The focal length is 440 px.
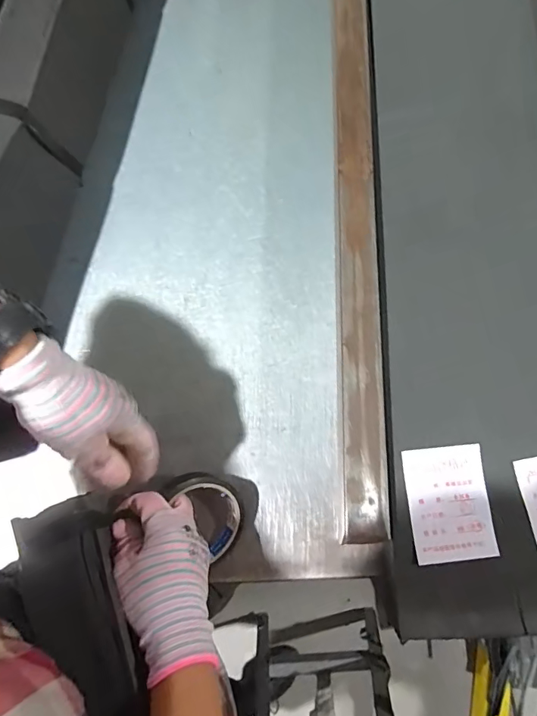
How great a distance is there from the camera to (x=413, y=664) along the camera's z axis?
3.327 ft

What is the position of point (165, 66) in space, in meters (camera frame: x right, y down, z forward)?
(-0.134, -0.397, 0.672)

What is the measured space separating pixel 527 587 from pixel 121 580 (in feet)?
1.12

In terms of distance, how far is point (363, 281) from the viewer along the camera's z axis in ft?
1.47

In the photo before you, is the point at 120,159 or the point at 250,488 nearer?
the point at 250,488

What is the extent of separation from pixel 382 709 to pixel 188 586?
610 mm

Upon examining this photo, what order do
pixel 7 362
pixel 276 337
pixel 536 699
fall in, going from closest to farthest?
pixel 7 362
pixel 276 337
pixel 536 699

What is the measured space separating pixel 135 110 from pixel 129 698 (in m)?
0.67

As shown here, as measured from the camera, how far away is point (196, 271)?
55.7 cm

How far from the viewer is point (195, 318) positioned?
0.54 metres

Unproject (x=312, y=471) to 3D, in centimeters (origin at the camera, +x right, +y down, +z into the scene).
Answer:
(5.0, 12.6, 45.8)

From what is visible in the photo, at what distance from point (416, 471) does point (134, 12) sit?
72.6cm

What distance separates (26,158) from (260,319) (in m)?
0.32

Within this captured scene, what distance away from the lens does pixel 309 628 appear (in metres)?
1.09

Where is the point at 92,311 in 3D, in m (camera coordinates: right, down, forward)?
(-0.197, -0.048, 0.548)

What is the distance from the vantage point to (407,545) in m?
0.37

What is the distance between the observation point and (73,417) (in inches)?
12.72

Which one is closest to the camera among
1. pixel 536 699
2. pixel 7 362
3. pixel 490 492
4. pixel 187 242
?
pixel 7 362

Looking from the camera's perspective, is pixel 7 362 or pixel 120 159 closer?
pixel 7 362

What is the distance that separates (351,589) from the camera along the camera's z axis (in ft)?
3.63

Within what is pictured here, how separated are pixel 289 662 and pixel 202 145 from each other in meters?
0.97

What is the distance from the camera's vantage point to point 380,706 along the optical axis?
2.253ft

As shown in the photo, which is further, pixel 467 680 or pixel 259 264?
pixel 467 680
